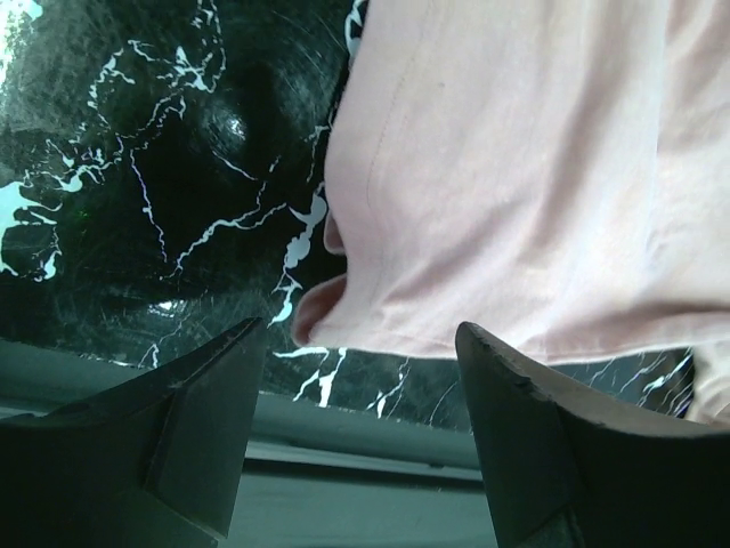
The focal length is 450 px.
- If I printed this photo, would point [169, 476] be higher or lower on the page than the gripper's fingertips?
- lower
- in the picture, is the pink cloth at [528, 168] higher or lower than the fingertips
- higher
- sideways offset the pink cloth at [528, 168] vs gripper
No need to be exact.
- right by 71 millimetres
